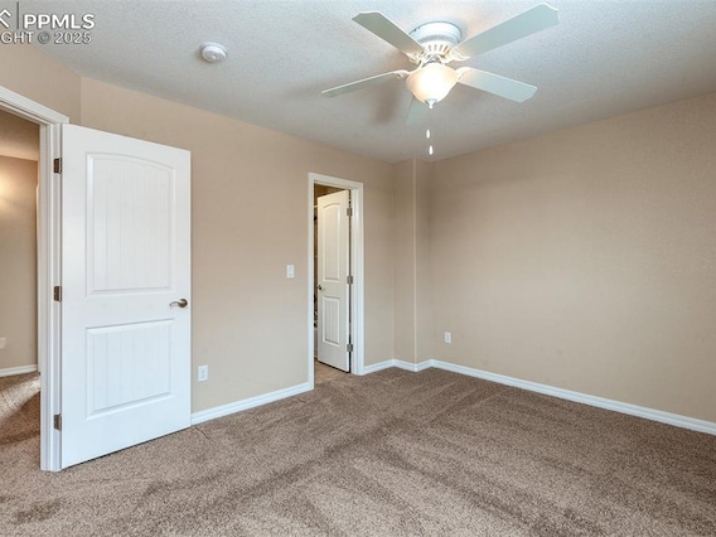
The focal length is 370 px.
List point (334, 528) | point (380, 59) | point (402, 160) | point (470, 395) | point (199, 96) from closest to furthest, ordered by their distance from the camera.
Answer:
point (334, 528) → point (380, 59) → point (199, 96) → point (470, 395) → point (402, 160)

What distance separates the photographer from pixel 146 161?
2.37 m

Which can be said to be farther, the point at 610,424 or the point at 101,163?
the point at 610,424

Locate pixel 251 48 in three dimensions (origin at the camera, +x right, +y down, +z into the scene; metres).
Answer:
(-0.60, -1.23, 2.01)

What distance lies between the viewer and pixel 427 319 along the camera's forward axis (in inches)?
172

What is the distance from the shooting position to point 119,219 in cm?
226

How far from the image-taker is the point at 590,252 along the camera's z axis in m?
3.25

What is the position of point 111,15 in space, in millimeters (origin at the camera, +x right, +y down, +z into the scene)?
(-1195, -1223, 1712)

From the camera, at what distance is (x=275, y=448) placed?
238 cm

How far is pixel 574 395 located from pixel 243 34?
3739mm

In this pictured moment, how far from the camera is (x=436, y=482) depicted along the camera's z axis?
206 centimetres

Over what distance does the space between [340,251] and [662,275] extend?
2.84 metres

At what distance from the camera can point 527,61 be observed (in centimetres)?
221

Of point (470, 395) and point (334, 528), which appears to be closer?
point (334, 528)

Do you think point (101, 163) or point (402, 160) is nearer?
point (101, 163)

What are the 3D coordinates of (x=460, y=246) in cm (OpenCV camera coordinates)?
(113, -24, 412)

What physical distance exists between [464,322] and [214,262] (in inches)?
106

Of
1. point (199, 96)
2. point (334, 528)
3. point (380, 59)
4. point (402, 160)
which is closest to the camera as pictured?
point (334, 528)

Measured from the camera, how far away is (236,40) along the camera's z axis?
1944mm

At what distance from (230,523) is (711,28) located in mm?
3403

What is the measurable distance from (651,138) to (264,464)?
12.0ft

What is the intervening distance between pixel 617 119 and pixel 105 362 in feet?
13.8

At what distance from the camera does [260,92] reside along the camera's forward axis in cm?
253
